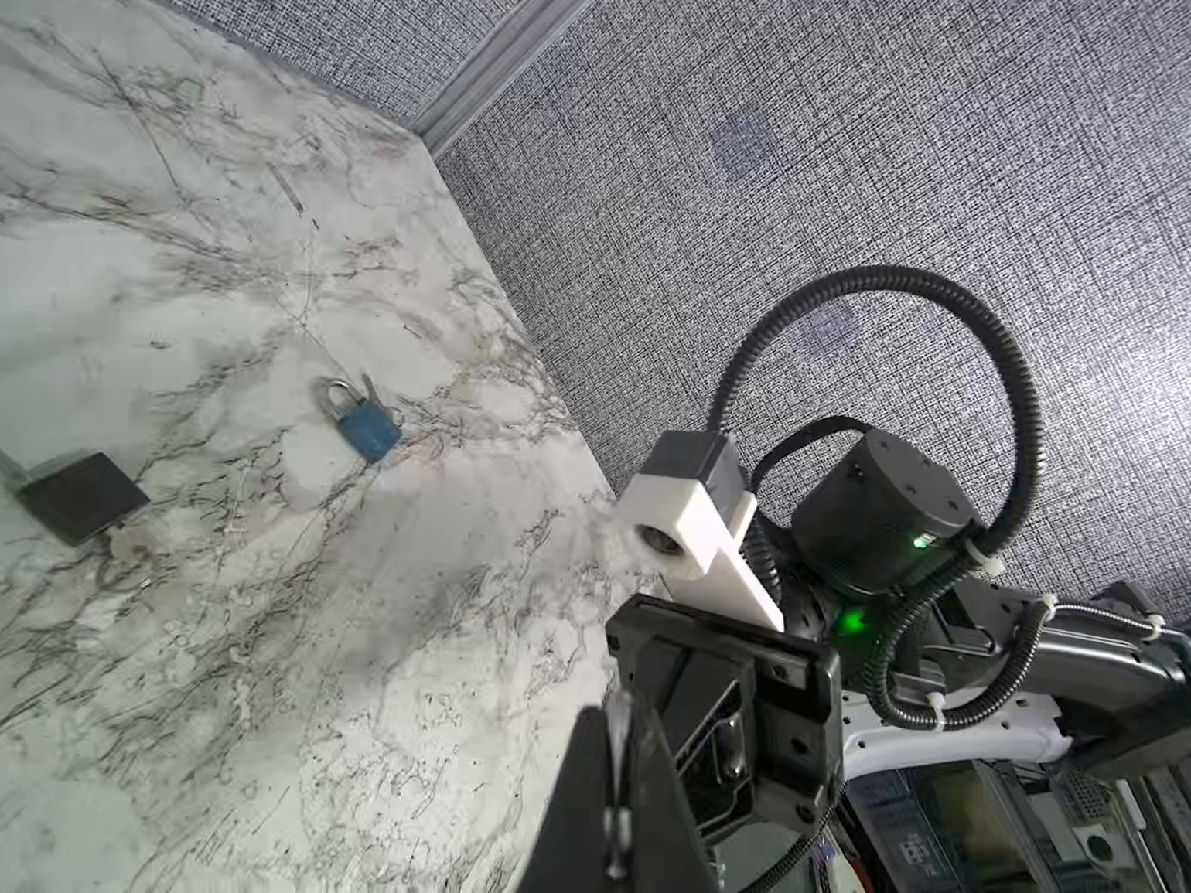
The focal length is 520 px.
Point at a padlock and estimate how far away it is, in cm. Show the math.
Pixel: (370, 427)
Endpoints: (333, 379), (390, 449)
Size in pixels = sqrt((390 - 333)**2 + (449 - 379)**2) = 90 px
Actual size ~ 6.6 cm
Distance from the camera = focal length * actual size / size in pixels = 520 * 6.6 / 90 = 38.1 cm
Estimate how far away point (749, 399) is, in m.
0.707
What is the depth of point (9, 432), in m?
0.222
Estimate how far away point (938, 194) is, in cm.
60.2
